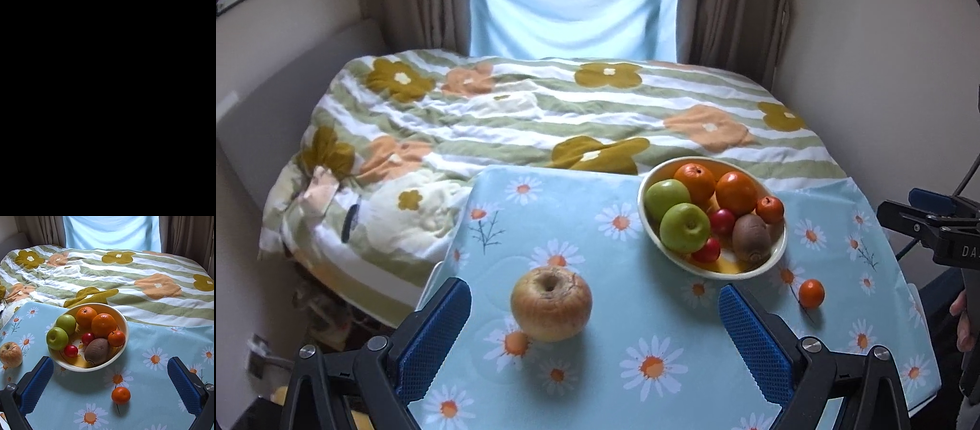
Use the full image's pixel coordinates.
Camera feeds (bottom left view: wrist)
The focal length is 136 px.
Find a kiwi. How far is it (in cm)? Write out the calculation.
Location: (97, 351)
Edges: (84, 357), (109, 346)
Size in the image = √((109 − 84)² + (357 − 346)²) = 27 px
Actual size ≈ 5.9 cm
Depth = focal length × actual size ÷ size in the image = 136 × 5.9 ÷ 27 = 29.7 cm
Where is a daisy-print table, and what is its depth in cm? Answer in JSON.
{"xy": [164, 390], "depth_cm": 24.1}
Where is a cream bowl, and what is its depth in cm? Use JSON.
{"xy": [124, 343], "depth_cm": 28.9}
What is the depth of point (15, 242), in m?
1.090
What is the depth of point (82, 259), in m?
1.057
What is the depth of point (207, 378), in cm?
23.5
